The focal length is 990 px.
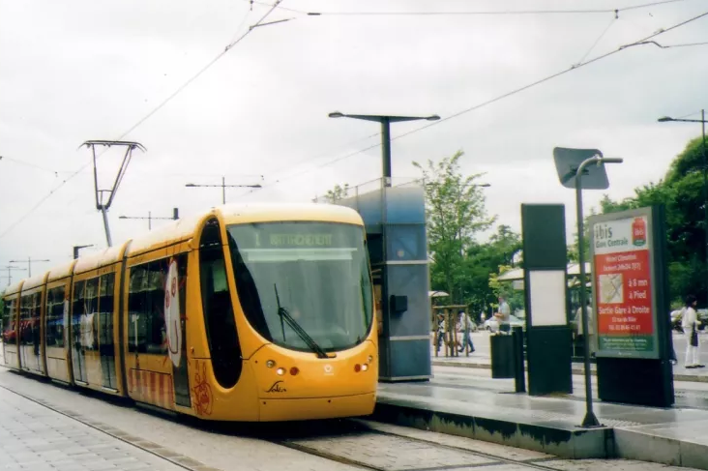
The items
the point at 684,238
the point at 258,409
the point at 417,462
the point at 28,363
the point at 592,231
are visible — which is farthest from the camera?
the point at 684,238

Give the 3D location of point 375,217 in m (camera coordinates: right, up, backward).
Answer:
(0.44, 0.37, -20.08)

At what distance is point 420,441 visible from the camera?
12.5 m

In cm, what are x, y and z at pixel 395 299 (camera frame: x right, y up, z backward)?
(81, -126, -1944)

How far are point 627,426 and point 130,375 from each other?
385 inches

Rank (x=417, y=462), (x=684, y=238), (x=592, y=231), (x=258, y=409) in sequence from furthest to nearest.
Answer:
(x=684, y=238), (x=592, y=231), (x=258, y=409), (x=417, y=462)

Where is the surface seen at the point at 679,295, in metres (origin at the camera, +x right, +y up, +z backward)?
(19.77, -3.64, -59.67)

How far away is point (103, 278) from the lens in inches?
782

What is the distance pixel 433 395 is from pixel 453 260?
63.9 feet

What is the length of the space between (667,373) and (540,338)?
3.08 m

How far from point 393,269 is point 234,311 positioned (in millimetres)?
7436

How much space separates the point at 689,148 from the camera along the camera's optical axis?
2490 inches

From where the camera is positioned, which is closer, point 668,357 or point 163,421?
point 668,357

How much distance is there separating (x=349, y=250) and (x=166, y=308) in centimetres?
325

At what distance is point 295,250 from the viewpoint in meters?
13.1

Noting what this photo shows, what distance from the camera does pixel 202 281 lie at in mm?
13484

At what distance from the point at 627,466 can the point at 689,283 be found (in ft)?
168

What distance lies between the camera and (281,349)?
12.4 meters

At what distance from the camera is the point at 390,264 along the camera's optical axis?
19675 millimetres

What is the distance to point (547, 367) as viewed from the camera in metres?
16.1

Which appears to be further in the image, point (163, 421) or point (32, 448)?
point (163, 421)

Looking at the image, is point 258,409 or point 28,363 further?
point 28,363

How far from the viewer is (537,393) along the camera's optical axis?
52.7 ft
